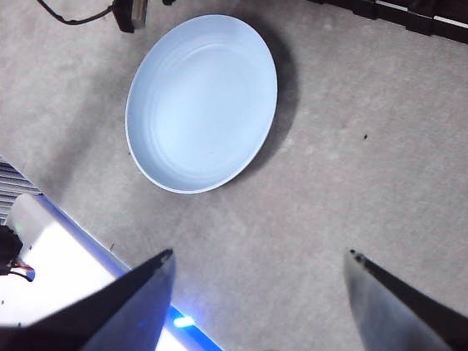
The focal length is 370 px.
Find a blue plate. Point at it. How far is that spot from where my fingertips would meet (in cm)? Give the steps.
Where the fingertips would meet: pixel (266, 258), depth ≈ 13.4 cm
Blue plate: pixel (202, 101), depth ≈ 43.4 cm
Ahead = object depth − fingertip depth = 43.4 − 13.4 = 30.0 cm
Right of the fingertips ≈ -7.5 cm
Down from the fingertips ≈ -12.4 cm
Distance = √(ahead² + right² + down²) = √(30.0² + (-7.5)² + (-12.4)²) = 33.3 cm
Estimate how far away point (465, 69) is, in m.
0.319
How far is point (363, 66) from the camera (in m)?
0.358
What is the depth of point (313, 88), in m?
0.378
